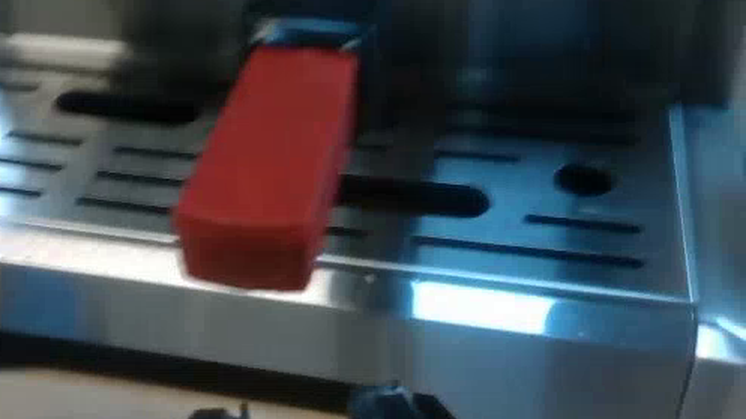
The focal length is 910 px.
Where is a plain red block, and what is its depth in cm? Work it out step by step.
Position in the image: (257, 197)
Opposite edges: (206, 146), (338, 183)
Apparent size = √((338 − 206)² + (183 − 146)²) = 137 px
Actual size ≈ 2.2 cm
Depth = focal length × actual size / apparent size = 910 × 2.2 / 137 = 14.6 cm
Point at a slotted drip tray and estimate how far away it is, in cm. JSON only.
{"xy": [557, 200], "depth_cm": 28.6}
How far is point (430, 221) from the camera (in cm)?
28.2
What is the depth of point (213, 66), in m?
0.365
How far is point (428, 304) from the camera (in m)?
0.259
